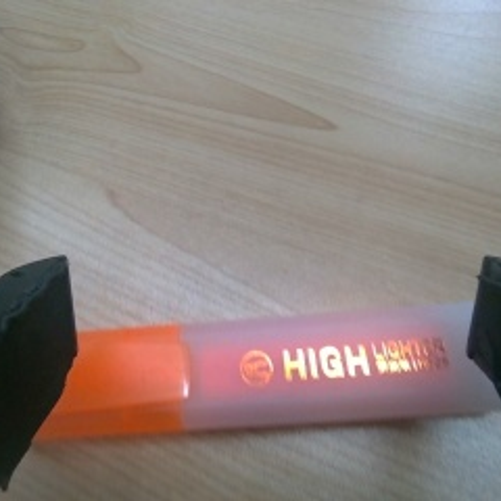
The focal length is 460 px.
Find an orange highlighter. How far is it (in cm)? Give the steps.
Pixel: (368, 366)
Endpoints: (261, 320), (269, 424)
Apparent size = √((269 - 261)² + (424 - 320)²) = 104 px
True size ≈ 2.4 cm
Distance = focal length × true size / apparent size = 460 × 2.4 / 104 = 10.6 cm
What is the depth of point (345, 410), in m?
0.101
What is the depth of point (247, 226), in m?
0.133
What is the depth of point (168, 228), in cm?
13.4
